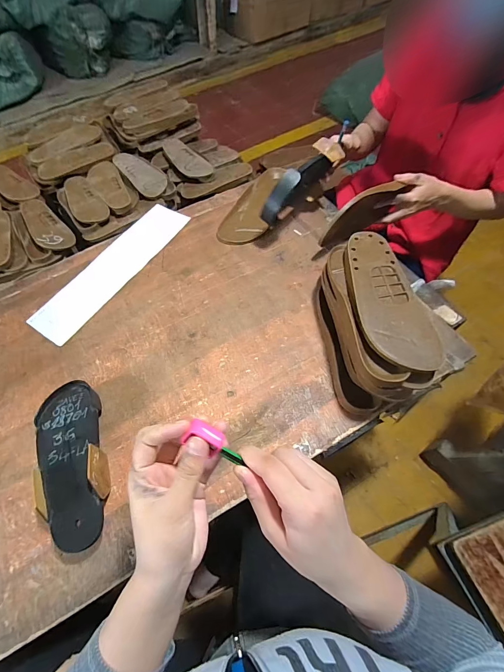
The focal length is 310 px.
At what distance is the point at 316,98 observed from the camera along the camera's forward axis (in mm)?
2264

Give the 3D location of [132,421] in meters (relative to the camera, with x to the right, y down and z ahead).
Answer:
(-0.194, 0.140, 0.472)

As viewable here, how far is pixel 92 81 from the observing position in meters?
2.17

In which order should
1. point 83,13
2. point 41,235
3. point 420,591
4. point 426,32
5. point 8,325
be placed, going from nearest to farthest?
point 420,591
point 8,325
point 426,32
point 41,235
point 83,13

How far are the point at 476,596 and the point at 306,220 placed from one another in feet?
2.33

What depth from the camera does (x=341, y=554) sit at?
0.24 meters

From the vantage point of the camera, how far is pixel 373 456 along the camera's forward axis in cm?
102.8

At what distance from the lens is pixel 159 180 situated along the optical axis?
1.00 meters

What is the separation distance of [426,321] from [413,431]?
0.75m

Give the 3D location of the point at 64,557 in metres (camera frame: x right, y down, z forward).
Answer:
(-0.254, 0.300, 0.366)

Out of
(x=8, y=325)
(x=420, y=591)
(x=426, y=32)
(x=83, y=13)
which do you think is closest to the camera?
(x=420, y=591)

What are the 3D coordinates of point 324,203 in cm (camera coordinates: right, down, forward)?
(16.5, -30.8, 81.9)

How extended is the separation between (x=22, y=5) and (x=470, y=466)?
3.02 m

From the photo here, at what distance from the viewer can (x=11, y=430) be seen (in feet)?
1.50

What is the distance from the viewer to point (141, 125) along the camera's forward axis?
119.9 cm

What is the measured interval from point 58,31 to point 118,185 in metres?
1.81

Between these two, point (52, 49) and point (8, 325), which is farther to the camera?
point (52, 49)

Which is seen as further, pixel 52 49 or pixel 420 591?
pixel 52 49

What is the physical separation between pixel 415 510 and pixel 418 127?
3.371 feet

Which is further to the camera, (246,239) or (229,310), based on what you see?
(246,239)

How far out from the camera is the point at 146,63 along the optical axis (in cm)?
225.9

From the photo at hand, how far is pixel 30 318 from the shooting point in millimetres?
571

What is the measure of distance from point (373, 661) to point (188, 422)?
220 mm
